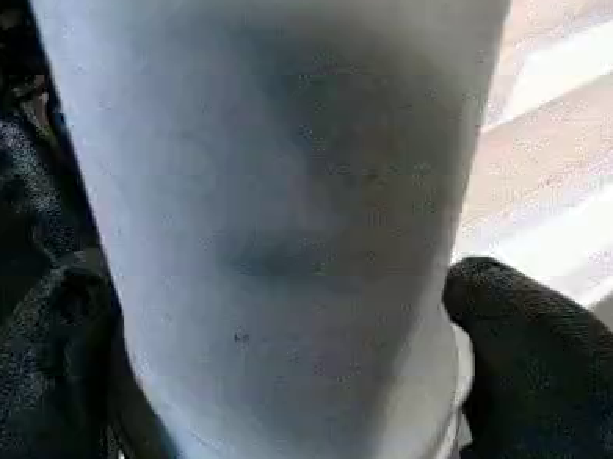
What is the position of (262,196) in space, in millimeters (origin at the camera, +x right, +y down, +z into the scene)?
(-4, -3, 52)

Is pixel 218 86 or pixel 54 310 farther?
pixel 54 310

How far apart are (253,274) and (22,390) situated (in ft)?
0.108

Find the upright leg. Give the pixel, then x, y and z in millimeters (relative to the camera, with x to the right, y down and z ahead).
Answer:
(284,163), at (-2, -5, 51)

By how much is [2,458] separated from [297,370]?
33 mm

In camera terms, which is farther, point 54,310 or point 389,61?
point 54,310

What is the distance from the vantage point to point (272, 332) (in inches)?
2.43

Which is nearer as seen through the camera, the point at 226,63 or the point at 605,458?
the point at 226,63

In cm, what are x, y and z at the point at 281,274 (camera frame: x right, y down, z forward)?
(-0.2, 0.4, 5.7)

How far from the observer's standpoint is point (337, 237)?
0.184ft

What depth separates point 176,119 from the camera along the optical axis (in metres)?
0.049

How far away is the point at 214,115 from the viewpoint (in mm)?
48

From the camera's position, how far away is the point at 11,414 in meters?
0.065

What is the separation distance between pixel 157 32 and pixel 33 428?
4.7cm

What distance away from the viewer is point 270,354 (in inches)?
2.50

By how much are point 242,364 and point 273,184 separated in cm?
2.2

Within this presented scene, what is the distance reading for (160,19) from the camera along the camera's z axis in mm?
44

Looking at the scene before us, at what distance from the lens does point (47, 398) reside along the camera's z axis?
0.069m
